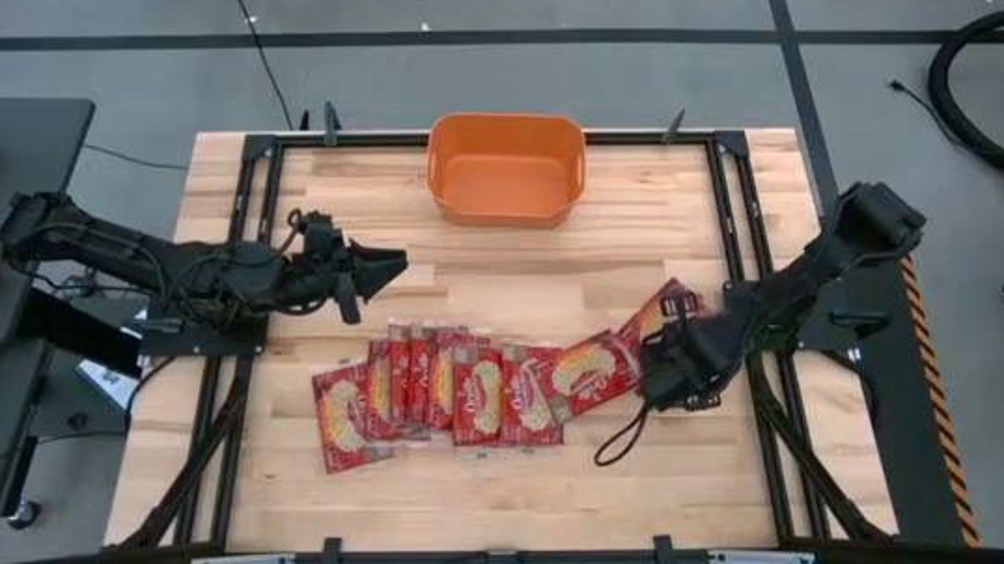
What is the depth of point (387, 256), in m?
0.802
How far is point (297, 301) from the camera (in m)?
0.744
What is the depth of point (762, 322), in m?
0.716
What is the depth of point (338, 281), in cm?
68.7
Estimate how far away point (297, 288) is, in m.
0.735
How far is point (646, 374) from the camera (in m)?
0.833
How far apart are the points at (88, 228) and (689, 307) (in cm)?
83.2
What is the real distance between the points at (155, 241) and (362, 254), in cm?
25.1
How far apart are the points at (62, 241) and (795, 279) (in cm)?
86.7
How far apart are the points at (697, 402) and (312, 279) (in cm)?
59.9
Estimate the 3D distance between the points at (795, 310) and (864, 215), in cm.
24.0
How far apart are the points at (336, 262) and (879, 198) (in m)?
0.664
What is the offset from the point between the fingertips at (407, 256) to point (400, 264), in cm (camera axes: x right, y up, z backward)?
-0.7, -0.9, 2.2
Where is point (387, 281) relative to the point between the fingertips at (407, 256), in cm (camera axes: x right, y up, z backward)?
-2.3, -3.0, 2.7
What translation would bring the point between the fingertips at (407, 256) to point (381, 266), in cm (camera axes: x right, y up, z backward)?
-2.8, -1.0, 3.7
